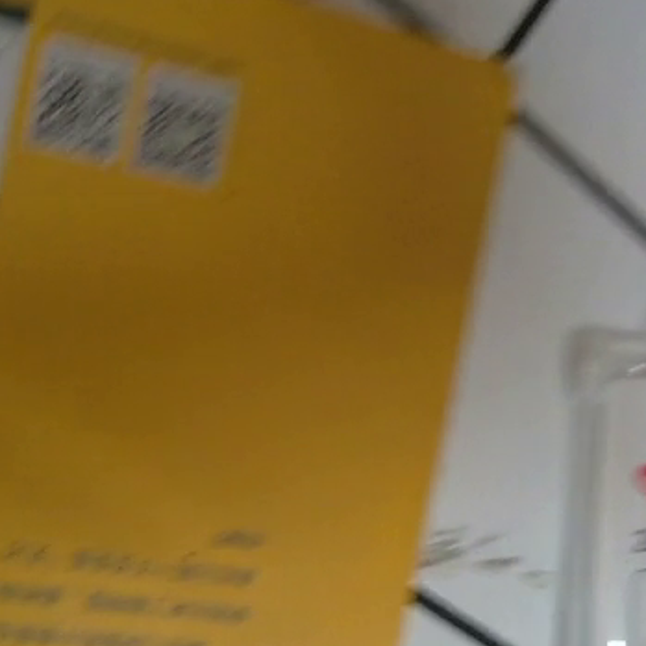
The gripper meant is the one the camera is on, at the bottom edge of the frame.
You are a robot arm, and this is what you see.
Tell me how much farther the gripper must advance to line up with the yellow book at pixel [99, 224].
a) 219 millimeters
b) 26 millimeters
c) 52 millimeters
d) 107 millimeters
c
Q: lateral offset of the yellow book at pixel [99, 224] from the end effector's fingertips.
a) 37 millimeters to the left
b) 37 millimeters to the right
a
